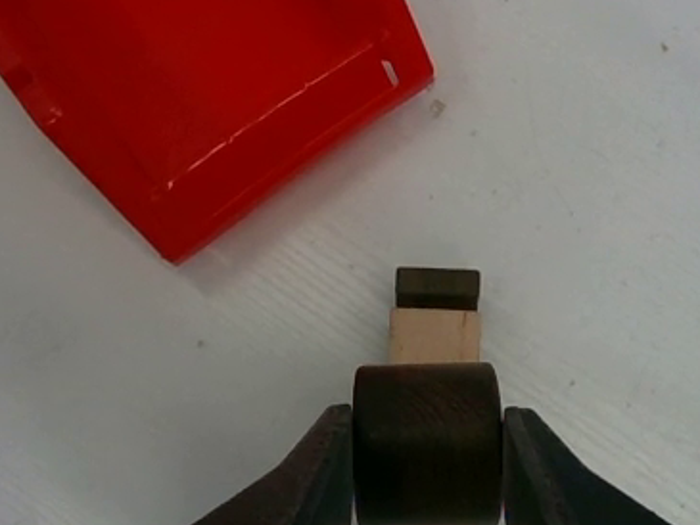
Camera distance of the dark brown round block at (426, 445)? In centimetres, please. Answer in JSON.

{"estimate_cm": 14.8}

